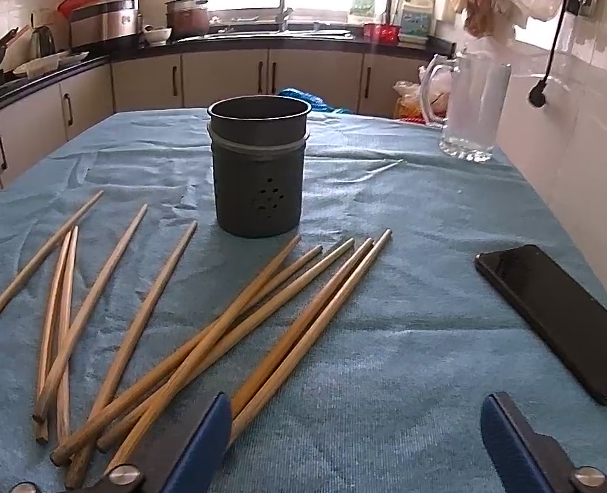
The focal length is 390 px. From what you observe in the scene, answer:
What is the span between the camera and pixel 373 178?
1.409 ft

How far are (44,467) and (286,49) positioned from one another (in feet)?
5.040

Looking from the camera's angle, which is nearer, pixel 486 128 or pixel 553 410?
pixel 553 410

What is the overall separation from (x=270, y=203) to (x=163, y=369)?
156mm

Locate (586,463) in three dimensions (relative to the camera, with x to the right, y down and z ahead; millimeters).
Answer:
(152, 116, 146)

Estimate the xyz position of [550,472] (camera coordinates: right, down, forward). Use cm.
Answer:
(5.2, 4.8, 6.1)

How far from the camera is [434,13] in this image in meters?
1.523

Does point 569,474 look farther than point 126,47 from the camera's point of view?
No

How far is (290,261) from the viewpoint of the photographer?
0.968ft

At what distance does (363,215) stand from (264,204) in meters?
0.101

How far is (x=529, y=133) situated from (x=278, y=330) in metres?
0.729

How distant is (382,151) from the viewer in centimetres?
49.8

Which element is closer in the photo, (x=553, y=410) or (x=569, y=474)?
(x=569, y=474)

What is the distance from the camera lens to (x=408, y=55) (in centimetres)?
135.6

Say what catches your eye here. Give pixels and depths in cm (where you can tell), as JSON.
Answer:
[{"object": "black phone", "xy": [564, 319], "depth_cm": 23.3}, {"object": "clear glass pitcher", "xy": [475, 107]}]

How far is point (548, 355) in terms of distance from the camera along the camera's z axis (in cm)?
21.5

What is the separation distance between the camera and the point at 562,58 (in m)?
0.549

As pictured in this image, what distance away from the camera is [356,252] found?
0.301m
